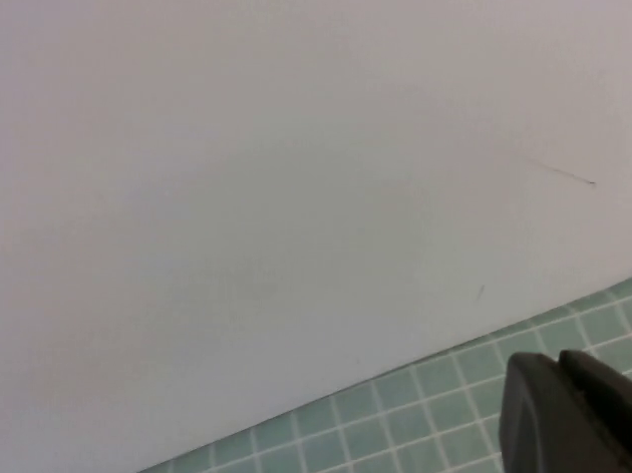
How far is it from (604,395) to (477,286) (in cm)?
56.0

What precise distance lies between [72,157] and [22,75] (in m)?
0.061

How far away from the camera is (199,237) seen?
47.8 cm

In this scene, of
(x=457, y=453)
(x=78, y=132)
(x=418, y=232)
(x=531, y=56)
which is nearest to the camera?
(x=78, y=132)

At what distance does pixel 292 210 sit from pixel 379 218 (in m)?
0.083

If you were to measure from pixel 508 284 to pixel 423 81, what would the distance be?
295mm

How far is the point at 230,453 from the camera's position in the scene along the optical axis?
2.301ft

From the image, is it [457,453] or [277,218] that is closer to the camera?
[277,218]

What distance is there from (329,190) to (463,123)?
0.388ft

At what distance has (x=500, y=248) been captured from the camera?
0.607 meters

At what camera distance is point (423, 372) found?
718mm

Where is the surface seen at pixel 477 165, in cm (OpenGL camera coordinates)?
(13.7, 6.0, -52.0)

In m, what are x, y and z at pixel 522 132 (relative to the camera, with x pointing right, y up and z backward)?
(0.174, 0.088, -0.517)

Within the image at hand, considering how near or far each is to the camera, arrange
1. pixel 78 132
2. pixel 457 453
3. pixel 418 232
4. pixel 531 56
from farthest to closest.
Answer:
pixel 457 453 > pixel 418 232 > pixel 531 56 > pixel 78 132

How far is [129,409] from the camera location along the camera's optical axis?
23.44 inches

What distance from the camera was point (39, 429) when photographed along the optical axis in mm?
571

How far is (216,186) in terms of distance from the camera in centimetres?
45.1

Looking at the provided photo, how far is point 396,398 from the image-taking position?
70.4 cm

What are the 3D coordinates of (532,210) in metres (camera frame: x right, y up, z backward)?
(0.207, 0.025, -0.588)

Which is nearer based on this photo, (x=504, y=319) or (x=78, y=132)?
(x=78, y=132)

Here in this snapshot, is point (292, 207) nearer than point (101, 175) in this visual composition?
No

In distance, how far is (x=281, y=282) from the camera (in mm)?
541

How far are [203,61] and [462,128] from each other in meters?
0.212
